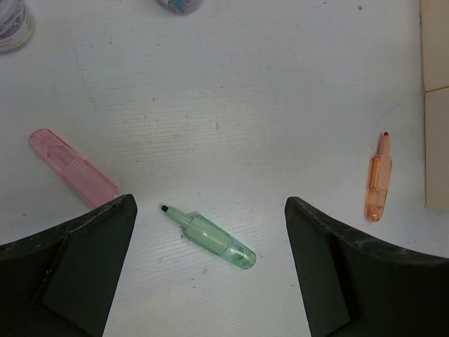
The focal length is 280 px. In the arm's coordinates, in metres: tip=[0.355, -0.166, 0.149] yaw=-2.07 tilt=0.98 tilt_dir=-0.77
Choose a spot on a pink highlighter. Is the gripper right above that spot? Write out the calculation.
Pink highlighter: pixel (92, 185)
Spot straight below the gripper: (165, 192)
Offset right in the image ~ -0.065 m
Offset up in the image ~ 0.007 m
Image right, in the arm's axes = (cos(yaw), sin(yaw)) = (cos(-2.07), sin(-2.07)) = (-0.479, -0.878)
Image up, in the arm's axes = (-sin(yaw), cos(yaw)) = (0.878, -0.479)
Move = offset right * image right + offset up * image up = -0.065 * (-0.479, -0.878) + 0.007 * (0.878, -0.479) = (0.037, 0.054) m
New position = tip + move = (0.355, -0.166) + (0.037, 0.054) = (0.392, -0.112) m
Distance to move = sqrt(0.037**2 + 0.054**2) = 0.065 m
Lined up (within 0.02 m)? 0.065 >= 0.02, so no
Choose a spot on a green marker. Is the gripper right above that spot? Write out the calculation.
Green marker: pixel (201, 232)
Spot straight below the gripper: (165, 192)
Offset right in the image ~ 0.034 m
Offset up in the image ~ -0.039 m
Image right, in the arm's axes = (cos(yaw), sin(yaw)) = (cos(-2.07), sin(-2.07)) = (-0.479, -0.878)
Image up, in the arm's axes = (-sin(yaw), cos(yaw)) = (0.878, -0.479)
Move = offset right * image right + offset up * image up = 0.034 * (-0.479, -0.878) + (-0.039) * (0.878, -0.479) = (-0.051, -0.011) m
New position = tip + move = (0.355, -0.166) + (-0.051, -0.011) = (0.304, -0.177) m
Distance to move = sqrt((-0.051)**2 + (-0.011)**2) = 0.052 m
Lined up (within 0.02 m)? 0.052 >= 0.02, so no
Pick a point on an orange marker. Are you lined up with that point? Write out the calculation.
Orange marker: pixel (381, 165)
Spot straight below the gripper: (165, 192)
Offset right in the image ~ 0.271 m
Offset up in the image ~ 0.033 m
Image right, in the arm's axes = (cos(yaw), sin(yaw)) = (cos(-2.07), sin(-2.07)) = (-0.479, -0.878)
Image up, in the arm's axes = (-sin(yaw), cos(yaw)) = (0.878, -0.479)
Move = offset right * image right + offset up * image up = 0.271 * (-0.479, -0.878) + 0.033 * (0.878, -0.479) = (-0.101, -0.254) m
New position = tip + move = (0.355, -0.166) + (-0.101, -0.254) = (0.254, -0.420) m
Distance to move = sqrt((-0.101)**2 + (-0.254)**2) = 0.273 m
Lined up (within 0.02 m)? 0.273 >= 0.02, so no
